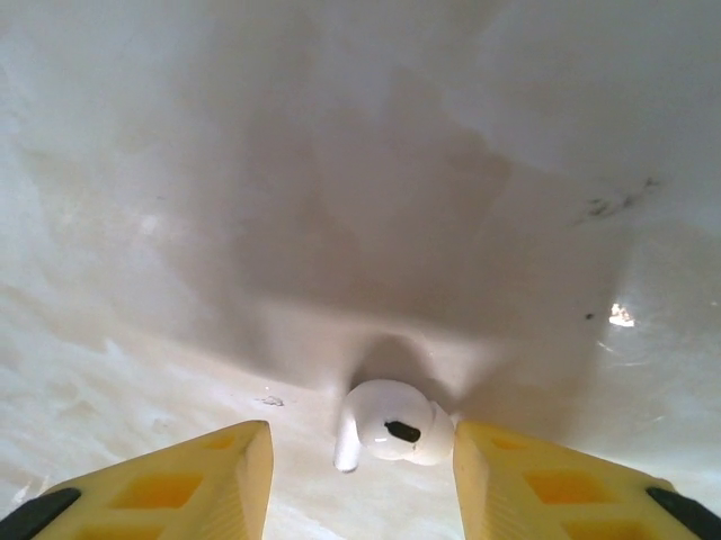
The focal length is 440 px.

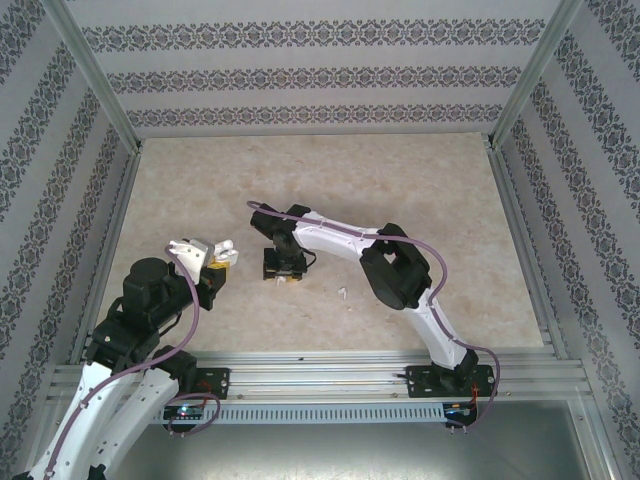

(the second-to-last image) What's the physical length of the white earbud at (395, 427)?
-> 0.9 inches
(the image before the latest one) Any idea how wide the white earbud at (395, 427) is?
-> 0.6 inches
